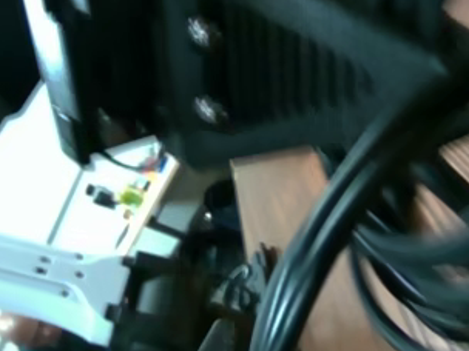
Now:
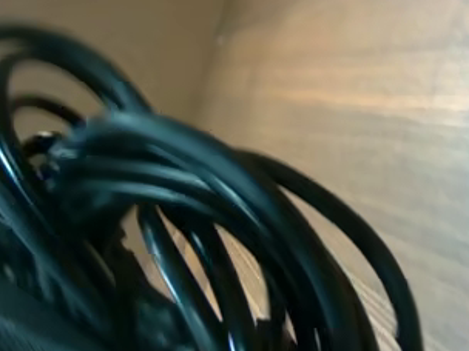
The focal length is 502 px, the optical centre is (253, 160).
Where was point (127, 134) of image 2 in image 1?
moved
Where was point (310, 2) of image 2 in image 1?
out of view
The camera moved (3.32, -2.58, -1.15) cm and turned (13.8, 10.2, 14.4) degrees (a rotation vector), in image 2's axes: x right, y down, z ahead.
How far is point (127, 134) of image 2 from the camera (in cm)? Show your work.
Same point in image 1: it moved, so can't triangulate
Depth by eye ≈ 8.9 cm
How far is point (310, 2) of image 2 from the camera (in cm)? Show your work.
Same point in image 1: out of view, so can't triangulate
Depth by eye ≈ 57.2 cm
